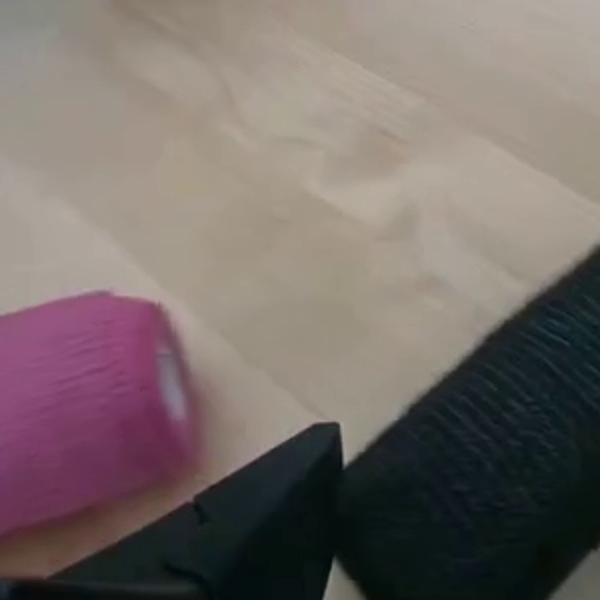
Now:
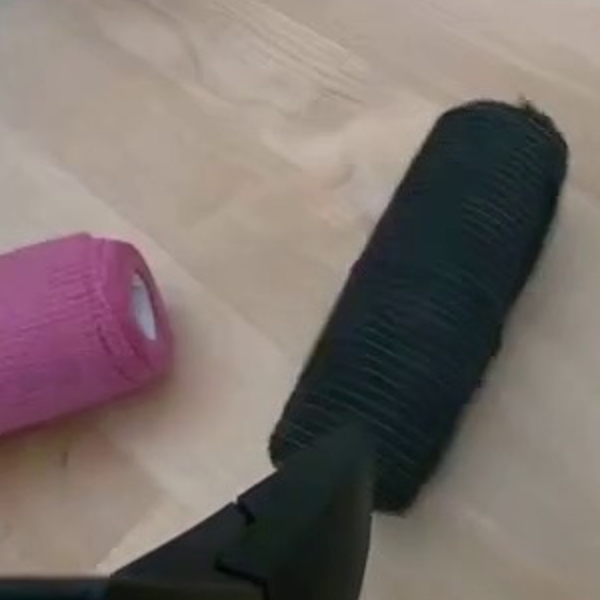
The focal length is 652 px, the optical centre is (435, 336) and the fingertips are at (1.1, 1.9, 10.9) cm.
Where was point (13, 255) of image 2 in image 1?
[18, 316]
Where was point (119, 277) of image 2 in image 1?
[145, 345]
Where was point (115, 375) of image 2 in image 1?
[136, 466]
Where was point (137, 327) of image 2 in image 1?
[165, 406]
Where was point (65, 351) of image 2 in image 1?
[78, 437]
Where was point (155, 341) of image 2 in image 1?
[184, 422]
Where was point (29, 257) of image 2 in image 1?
[37, 319]
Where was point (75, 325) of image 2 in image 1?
[92, 405]
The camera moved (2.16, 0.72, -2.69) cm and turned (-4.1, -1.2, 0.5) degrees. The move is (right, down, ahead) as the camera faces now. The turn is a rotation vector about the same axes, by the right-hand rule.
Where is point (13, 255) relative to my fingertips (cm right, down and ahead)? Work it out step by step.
Match in image 1: (18, 316)
Lens distortion: small
With the camera's turn undone = (18, 316) rotated by (4.1, 1.2, -0.5) degrees = (35, 273)
Parallax in x = 35 − 13 = 22 px
Pixels from centre = 35 − 435 = -400 px
Depth = (focal length × move right − pixels from centre × move ahead) / parallax = (652 × 2.16 − (-400) × (-2.69)) / 22 = (1408.32 − 1076) / 22 = 332.32 / 22 = 15.1 cm
Right of the camera = (x − centre x) × depth / focal length = (13 − 435) × 15.1 / 652 = -9.8 cm
Down from the camera = (y − centre y) × depth / focal length = (255 − 336) × 15.1 / 652 = -1.9 cm
From the fingertips = (right, down, depth) − fingertips = (-9.8, -1.9, 15.1) − (1.1, 1.9, 10.9) = (-10.9, -3.8, 4.2) cm
If I closed now, would that point be between the fingertips? no
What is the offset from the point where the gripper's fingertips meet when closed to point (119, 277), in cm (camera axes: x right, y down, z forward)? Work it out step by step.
Match in image 1: (145, 345)
Lens distortion: small
With the camera's turn undone = (145, 345) rotated by (4.1, 1.2, -0.5) degrees = (161, 301)
Parallax in x = 161 − 119 = 42 px
Pixels from centre = 161 − 435 = -274 px
Depth = (focal length × move right − pixels from centre × move ahead) / parallax = (652 × 2.16 − (-274) × (-2.69)) / 42 = (1408.32 − 737.06) / 42 = 671.26 / 42 = 16.0 cm
Right of the camera = (x − centre x) × depth / focal length = (119 − 435) × 16.0 / 652 = -7.8 cm
Down from the camera = (y − centre y) × depth / focal length = (277 − 336) × 16.0 / 652 = -1.4 cm
From the fingertips = (right, down, depth) − fingertips = (-7.8, -1.4, 16.0) − (1.1, 1.9, 10.9) = (-8.9, -3.3, 5.1) cm
If I closed now, would that point be between the fingertips? no
